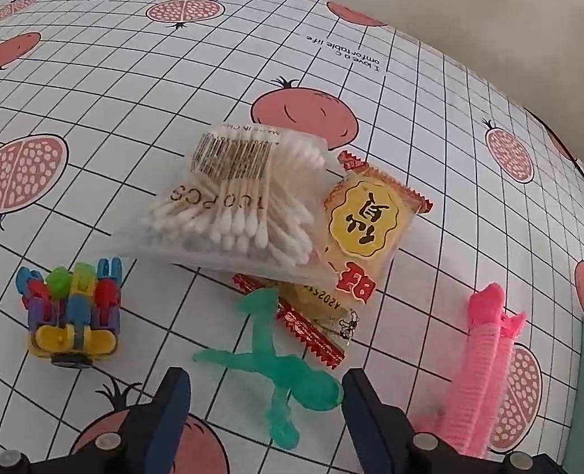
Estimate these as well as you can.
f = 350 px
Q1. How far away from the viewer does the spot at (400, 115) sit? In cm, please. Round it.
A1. It's roughly 24 centimeters from the lens.

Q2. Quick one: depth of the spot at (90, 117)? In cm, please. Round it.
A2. About 18 centimeters.

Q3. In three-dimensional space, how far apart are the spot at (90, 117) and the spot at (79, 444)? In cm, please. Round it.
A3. About 18 centimeters, straight-line.

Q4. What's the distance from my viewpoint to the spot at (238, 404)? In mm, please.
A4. Somewhere near 127 millimeters.

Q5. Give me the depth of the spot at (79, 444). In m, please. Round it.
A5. It's roughly 0.10 meters from the lens.

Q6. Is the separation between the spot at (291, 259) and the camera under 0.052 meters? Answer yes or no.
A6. no

